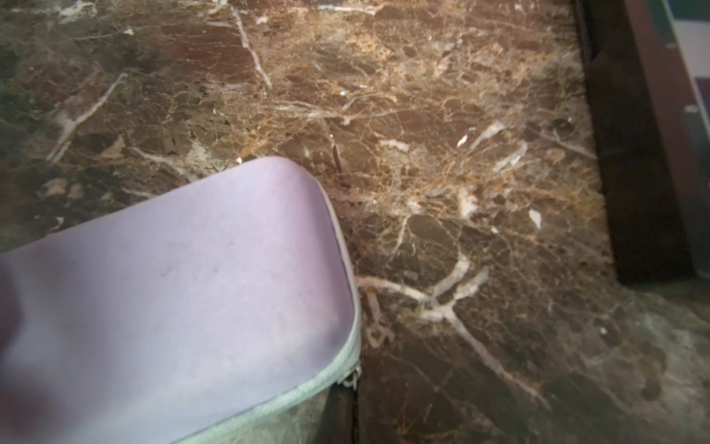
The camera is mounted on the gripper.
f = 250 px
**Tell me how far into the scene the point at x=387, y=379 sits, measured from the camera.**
9.9cm.

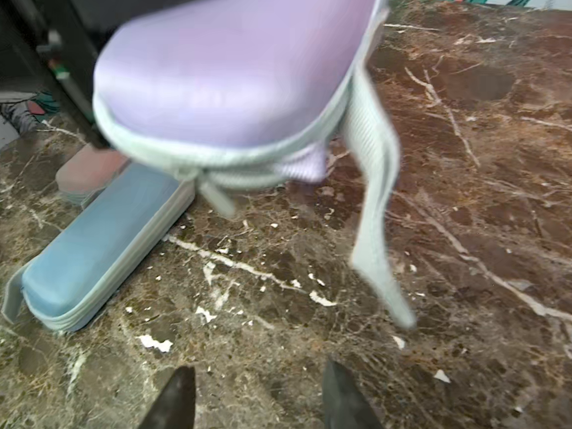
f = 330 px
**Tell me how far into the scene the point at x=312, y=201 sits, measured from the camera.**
31.9cm.

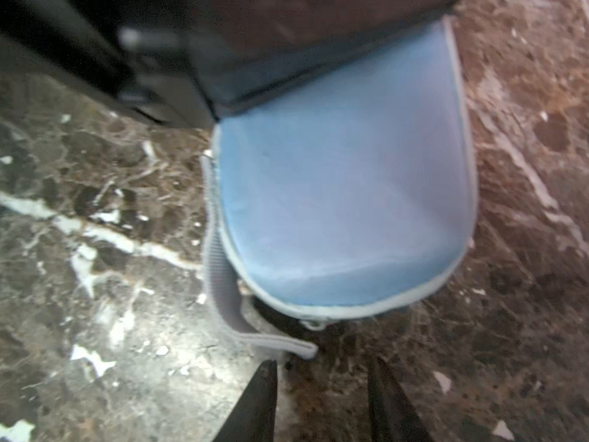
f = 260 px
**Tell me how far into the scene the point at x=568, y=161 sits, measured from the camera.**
10.6cm.

